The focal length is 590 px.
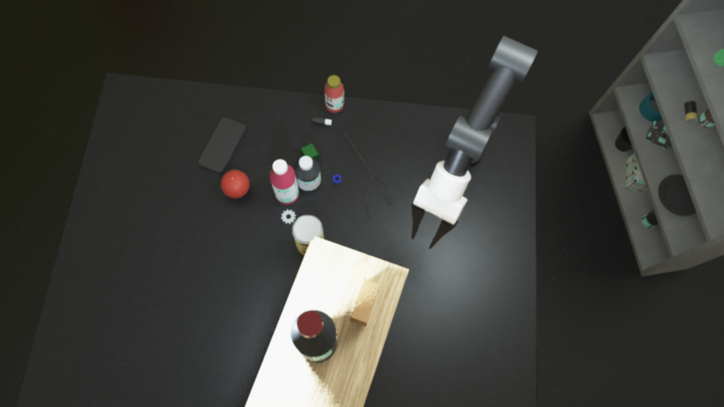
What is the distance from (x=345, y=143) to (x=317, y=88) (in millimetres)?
908

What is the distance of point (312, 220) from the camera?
4.210ft

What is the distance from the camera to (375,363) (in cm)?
89.1

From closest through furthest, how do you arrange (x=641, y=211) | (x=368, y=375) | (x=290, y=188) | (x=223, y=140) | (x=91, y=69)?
(x=368, y=375) → (x=290, y=188) → (x=223, y=140) → (x=641, y=211) → (x=91, y=69)

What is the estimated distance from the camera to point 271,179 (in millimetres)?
1304

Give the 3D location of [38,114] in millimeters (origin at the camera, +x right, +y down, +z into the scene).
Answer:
(-1245, -344, 2251)

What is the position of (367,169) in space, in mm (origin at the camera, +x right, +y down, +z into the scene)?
(13, -85, 1456)

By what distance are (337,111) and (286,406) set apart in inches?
32.90

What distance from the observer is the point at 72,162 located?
7.186 feet

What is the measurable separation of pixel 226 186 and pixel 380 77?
3.779 ft

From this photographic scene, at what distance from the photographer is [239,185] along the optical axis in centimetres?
137.4

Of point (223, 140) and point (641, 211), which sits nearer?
point (223, 140)

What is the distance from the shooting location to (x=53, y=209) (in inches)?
83.82

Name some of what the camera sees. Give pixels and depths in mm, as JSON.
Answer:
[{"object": "bottle", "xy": [284, 182], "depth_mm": 1297}, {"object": "box", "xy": [364, 302], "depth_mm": 880}, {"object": "can", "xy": [306, 232], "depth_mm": 1274}]

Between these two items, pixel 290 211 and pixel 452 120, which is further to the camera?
pixel 452 120

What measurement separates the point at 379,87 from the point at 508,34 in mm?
600

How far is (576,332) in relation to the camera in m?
2.041

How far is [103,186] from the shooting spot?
55.99 inches
